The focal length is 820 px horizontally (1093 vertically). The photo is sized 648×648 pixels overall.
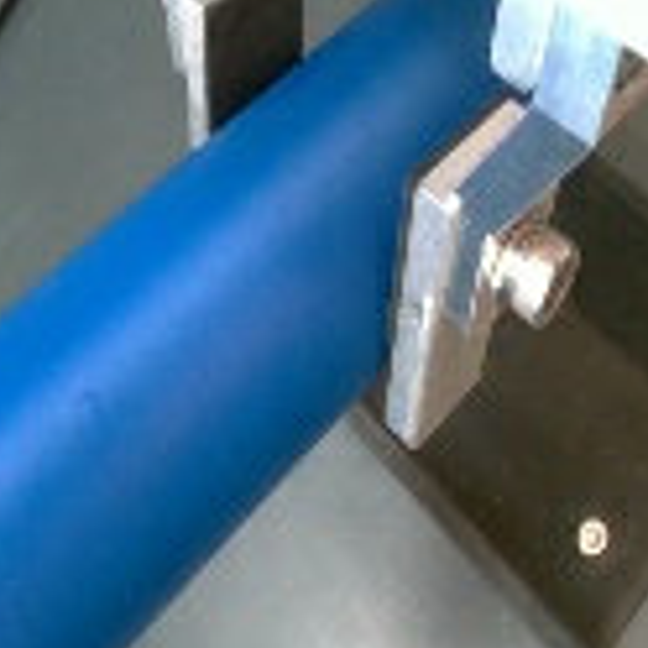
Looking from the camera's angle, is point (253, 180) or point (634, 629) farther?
point (634, 629)

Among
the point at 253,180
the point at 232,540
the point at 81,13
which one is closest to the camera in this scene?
the point at 253,180

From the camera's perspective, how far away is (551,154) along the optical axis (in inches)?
4.73

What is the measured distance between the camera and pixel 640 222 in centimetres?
28.0

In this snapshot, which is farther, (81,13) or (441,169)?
(81,13)

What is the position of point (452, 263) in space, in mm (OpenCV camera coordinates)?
(18, -6, 120)

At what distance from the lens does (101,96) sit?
0.407 m

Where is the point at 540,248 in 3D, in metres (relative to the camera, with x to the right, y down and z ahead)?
(0.030, -0.008, 0.118)

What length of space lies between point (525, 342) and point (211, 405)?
214 mm

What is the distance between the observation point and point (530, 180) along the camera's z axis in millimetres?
119

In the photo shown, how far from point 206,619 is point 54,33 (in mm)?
239

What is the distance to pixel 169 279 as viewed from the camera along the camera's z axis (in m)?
0.121

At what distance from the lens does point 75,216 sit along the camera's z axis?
1.299 feet

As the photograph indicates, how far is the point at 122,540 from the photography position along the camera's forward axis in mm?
110

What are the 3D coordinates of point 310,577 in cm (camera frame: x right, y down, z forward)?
(-0.5, 7.6, 32.3)

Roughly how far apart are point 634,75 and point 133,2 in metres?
0.344

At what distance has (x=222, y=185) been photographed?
0.428ft

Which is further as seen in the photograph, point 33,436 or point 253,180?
point 253,180

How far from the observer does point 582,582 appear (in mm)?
286

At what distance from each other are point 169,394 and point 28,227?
1.040 feet

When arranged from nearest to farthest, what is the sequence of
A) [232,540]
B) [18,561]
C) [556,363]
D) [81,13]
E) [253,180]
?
[18,561]
[253,180]
[556,363]
[232,540]
[81,13]

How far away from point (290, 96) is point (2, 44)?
34.3cm
